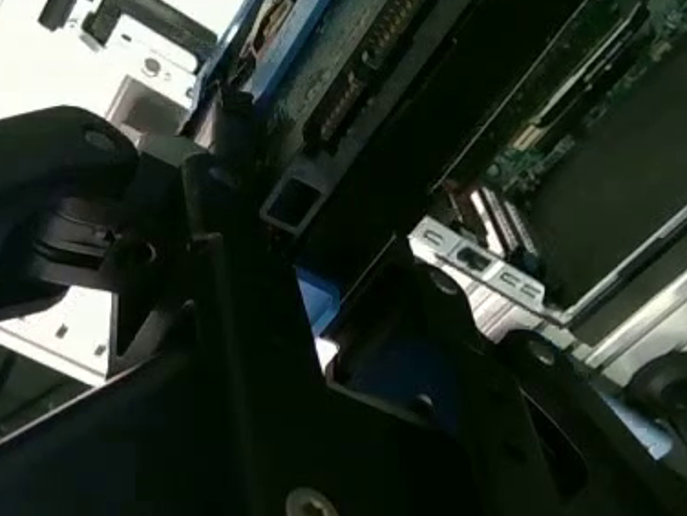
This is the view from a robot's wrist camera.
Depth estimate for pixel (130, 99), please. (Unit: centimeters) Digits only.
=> 52.4
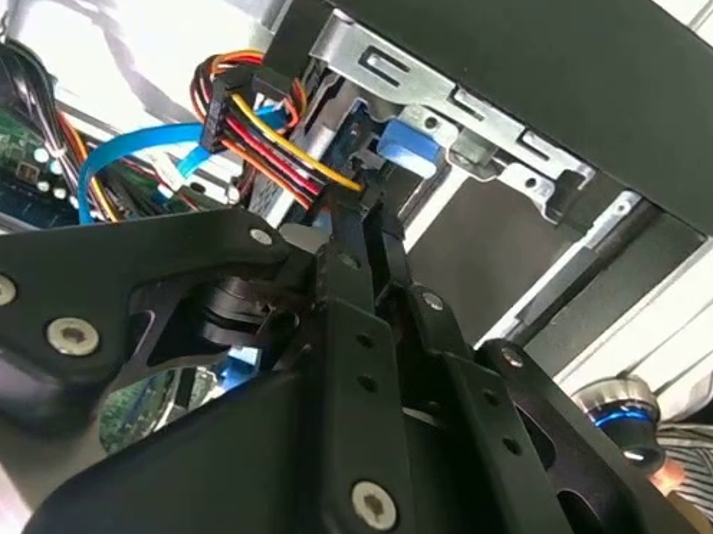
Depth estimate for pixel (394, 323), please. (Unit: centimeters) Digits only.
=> 12.6
